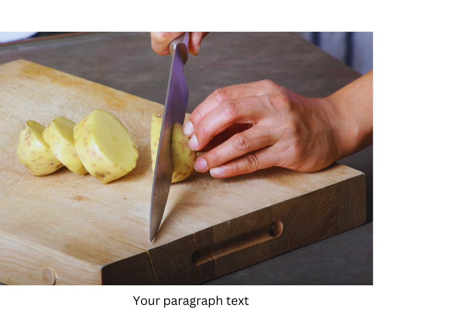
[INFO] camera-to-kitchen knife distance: 0.684 m.
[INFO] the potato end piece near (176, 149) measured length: 0.068 m.
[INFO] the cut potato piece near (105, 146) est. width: 0.067 m.
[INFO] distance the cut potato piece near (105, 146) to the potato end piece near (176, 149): 0.069 m.
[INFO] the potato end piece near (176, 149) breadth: 0.040 m.
